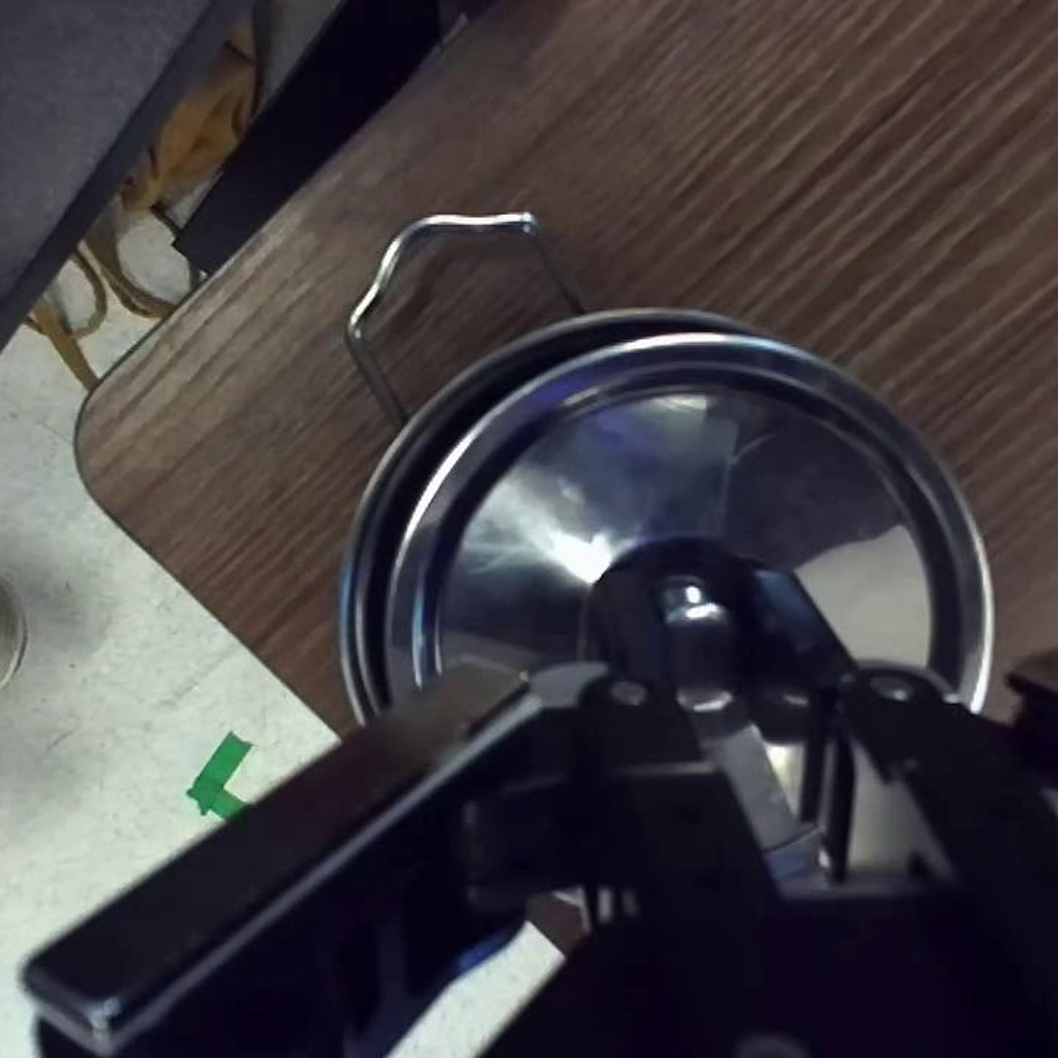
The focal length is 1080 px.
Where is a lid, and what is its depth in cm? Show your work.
Pixel: (688, 435)
Edges: (408, 518), (969, 522)
Apparent span = sqrt((969 - 408)**2 + (522 - 518)**2) = 561 px
Physical span ~ 9.4 cm
Distance = focal length * physical span / apparent span = 1080 * 9.4 / 561 = 18.1 cm
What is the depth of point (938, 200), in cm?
19.2
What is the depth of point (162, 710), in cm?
92.4
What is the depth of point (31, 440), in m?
0.868
